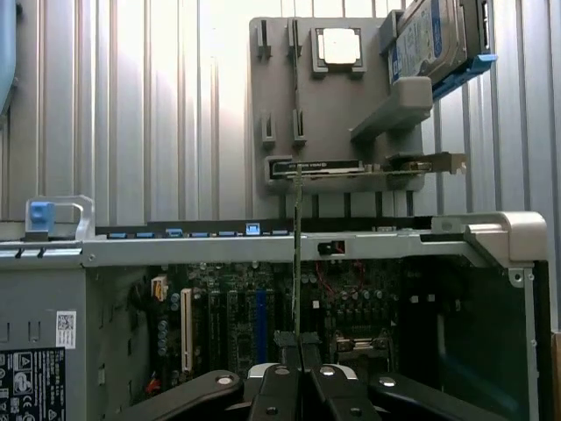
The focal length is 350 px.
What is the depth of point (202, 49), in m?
0.415
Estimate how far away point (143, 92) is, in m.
0.407
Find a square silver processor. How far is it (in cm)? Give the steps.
Location: (337, 43)
Edge pixels: (318, 46), (359, 46)
Apparent size = 359 - 318 = 41 px
Real size ≈ 5.0 cm
Depth = focal length * real size / apparent size = 350 * 5.0 / 41 = 42.7 cm
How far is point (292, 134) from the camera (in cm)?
41.0
